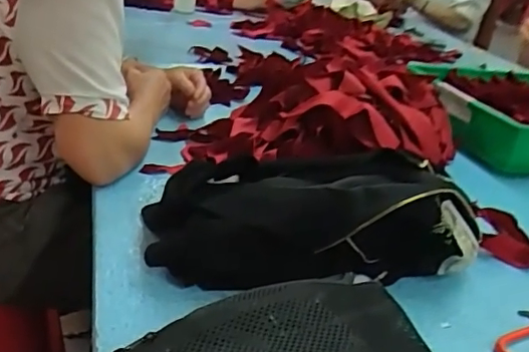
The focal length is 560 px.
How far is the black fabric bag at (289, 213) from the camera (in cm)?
58.9
